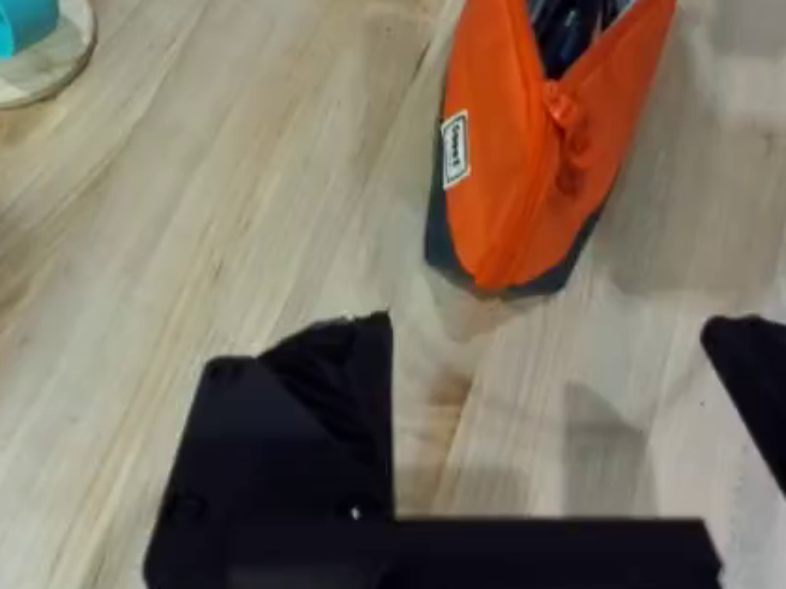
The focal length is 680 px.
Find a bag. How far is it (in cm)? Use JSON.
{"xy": [536, 139], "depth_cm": 28.9}
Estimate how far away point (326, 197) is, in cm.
37.9
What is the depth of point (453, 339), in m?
0.35
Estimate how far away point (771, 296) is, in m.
0.37
